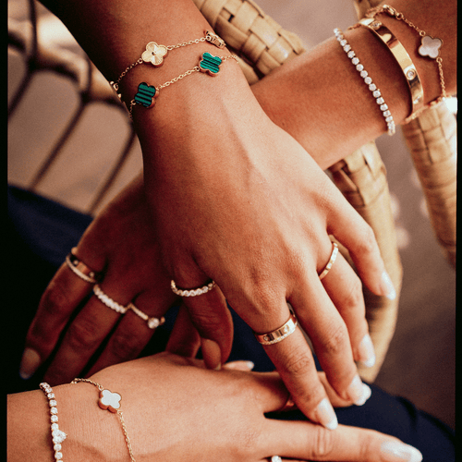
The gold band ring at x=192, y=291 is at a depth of 10 inches.
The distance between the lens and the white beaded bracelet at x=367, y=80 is 10 inches.
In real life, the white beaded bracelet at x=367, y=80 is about 2 inches long.
